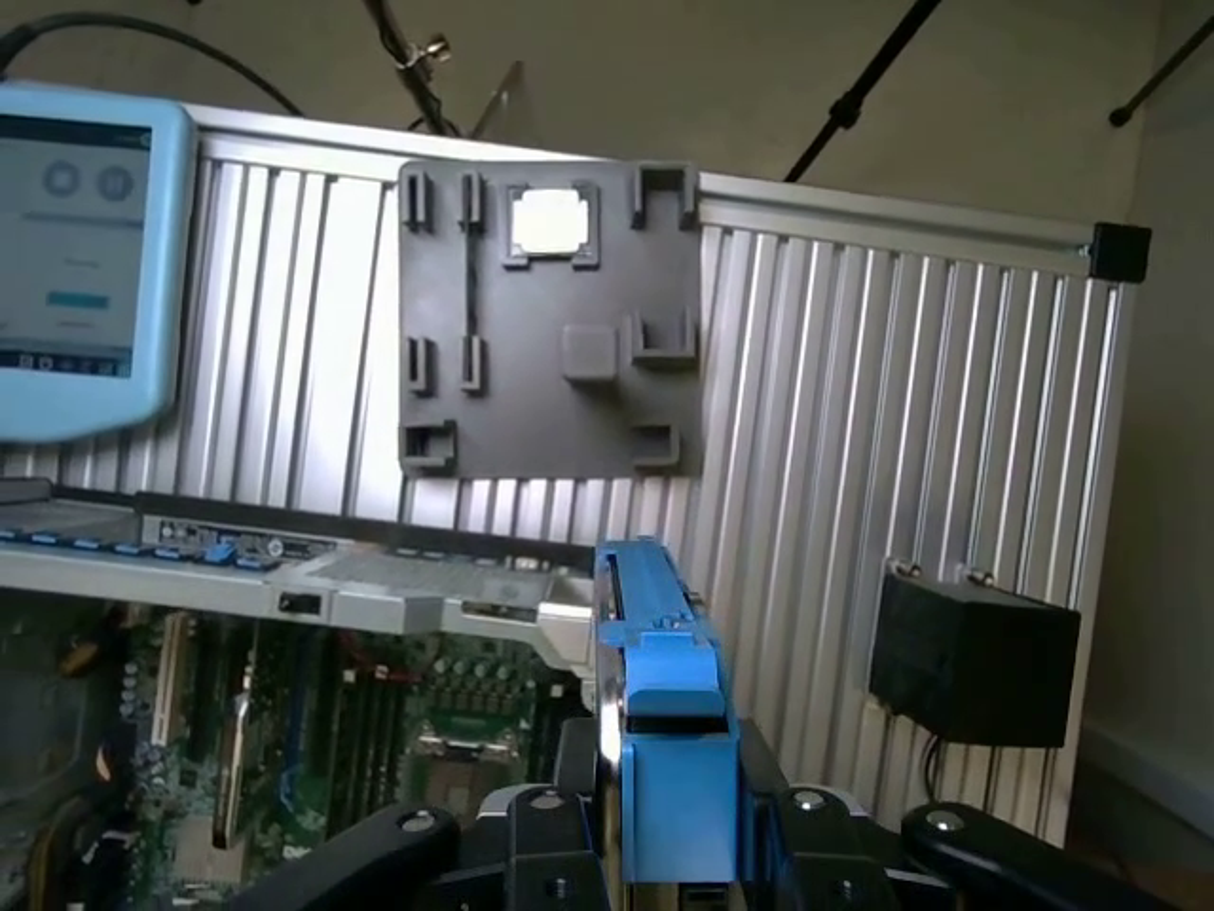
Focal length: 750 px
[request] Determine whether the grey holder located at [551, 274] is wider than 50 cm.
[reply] Nope.
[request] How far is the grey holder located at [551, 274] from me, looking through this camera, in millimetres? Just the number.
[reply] 514
